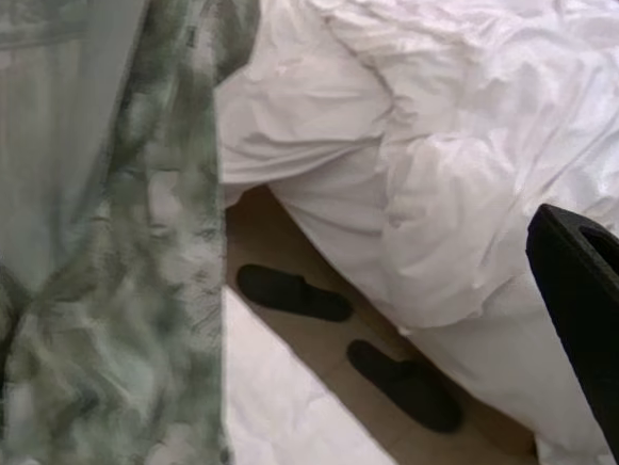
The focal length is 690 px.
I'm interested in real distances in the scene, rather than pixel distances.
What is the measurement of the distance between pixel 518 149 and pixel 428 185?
15.2 centimetres

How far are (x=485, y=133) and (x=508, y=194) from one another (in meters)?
0.11

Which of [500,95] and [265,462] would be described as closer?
[265,462]

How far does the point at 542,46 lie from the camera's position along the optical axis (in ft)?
4.13

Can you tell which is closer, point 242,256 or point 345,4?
point 345,4

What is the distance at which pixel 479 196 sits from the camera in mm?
1088

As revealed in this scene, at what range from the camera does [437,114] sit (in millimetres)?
1154

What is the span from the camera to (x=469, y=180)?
109.4cm

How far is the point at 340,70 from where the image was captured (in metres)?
1.25

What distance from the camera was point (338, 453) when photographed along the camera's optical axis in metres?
0.73

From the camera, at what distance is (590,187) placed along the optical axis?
113.6cm

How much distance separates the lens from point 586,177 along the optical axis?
1.14 m

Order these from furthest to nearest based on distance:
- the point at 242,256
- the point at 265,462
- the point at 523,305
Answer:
the point at 242,256, the point at 523,305, the point at 265,462

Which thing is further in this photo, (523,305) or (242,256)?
(242,256)

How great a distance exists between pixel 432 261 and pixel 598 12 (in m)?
0.79

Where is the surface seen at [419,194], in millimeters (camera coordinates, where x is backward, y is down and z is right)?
(-1105, -56, 164)

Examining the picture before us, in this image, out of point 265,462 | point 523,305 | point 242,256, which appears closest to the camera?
point 265,462

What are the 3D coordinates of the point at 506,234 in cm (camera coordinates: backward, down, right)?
(-109.0, 0.5, 28.9)

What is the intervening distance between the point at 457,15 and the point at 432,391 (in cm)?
79.6

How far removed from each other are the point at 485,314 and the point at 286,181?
0.46 m

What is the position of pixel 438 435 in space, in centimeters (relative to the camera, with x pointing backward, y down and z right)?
(-152.5, 43.9, 27.3)

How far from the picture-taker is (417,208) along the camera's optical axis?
43.69 inches

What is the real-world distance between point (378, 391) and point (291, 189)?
51.5cm
